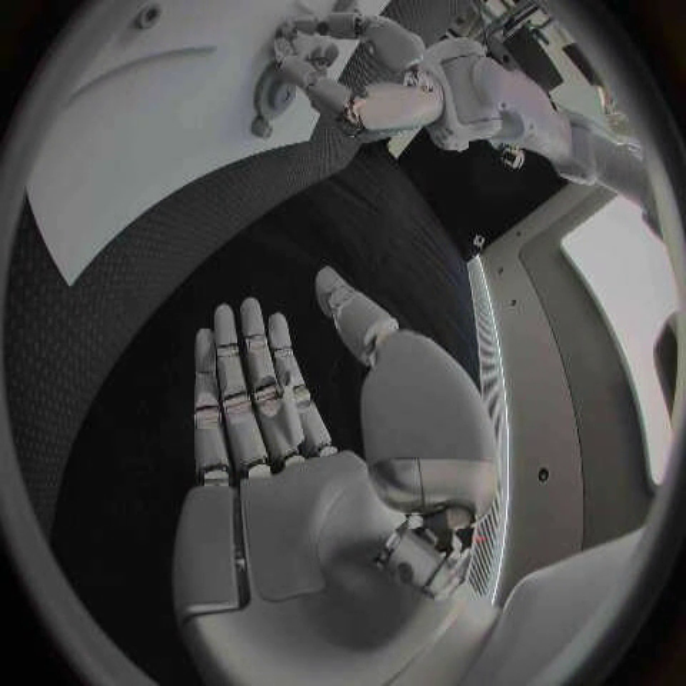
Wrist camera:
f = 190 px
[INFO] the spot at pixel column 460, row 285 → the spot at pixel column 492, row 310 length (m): 0.46
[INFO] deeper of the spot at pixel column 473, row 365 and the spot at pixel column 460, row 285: spot at pixel column 460, row 285
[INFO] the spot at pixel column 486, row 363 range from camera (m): 1.61
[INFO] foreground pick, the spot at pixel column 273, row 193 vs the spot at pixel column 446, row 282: spot at pixel column 273, row 193
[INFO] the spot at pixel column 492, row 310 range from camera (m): 1.80
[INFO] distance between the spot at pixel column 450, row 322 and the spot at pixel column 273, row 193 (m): 1.67
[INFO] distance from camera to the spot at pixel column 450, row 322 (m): 1.54
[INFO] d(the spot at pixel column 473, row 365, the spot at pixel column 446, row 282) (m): 0.73
